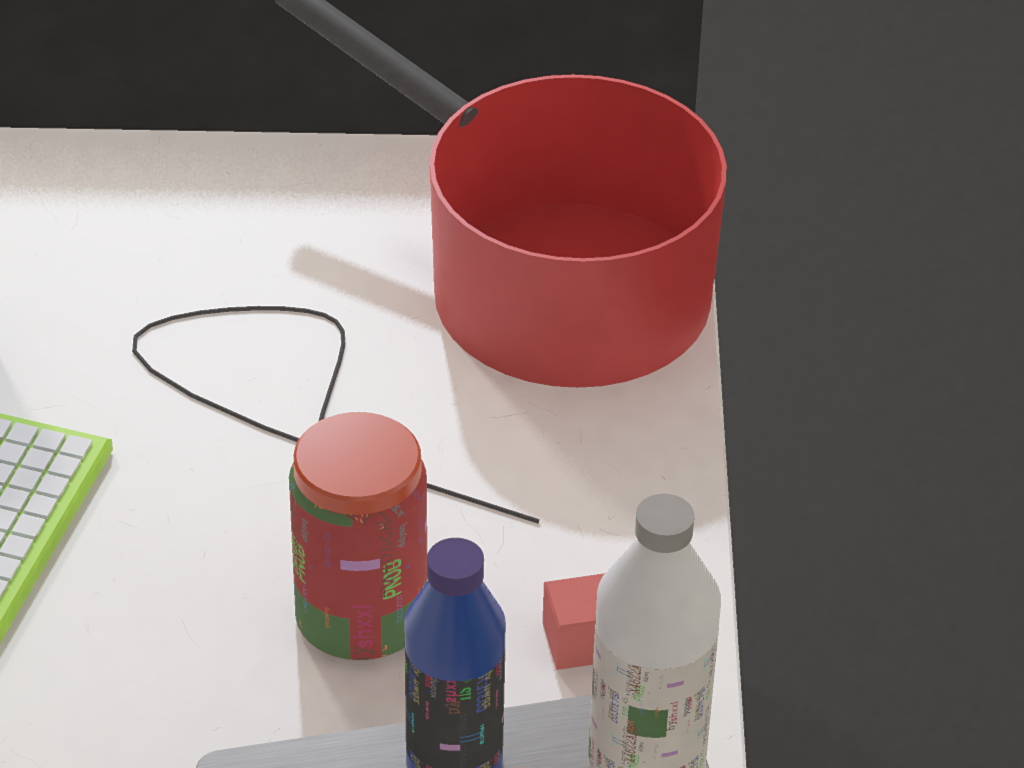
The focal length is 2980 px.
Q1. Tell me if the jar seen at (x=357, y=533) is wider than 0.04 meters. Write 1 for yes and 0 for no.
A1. 1

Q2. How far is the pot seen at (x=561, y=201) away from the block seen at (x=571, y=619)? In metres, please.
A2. 0.44 meters or so.

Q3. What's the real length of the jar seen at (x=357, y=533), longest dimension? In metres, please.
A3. I'd guess 0.16 meters.

